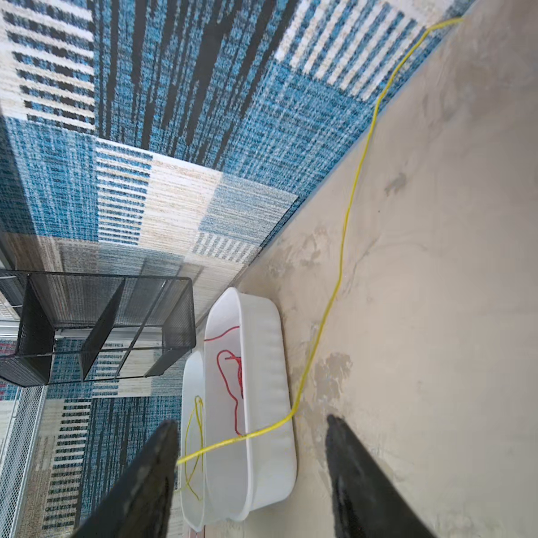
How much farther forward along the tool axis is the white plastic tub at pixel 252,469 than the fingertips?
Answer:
about 12.0 cm
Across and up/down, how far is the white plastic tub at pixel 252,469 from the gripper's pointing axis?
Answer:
0.3 cm to the right / 21.4 cm down
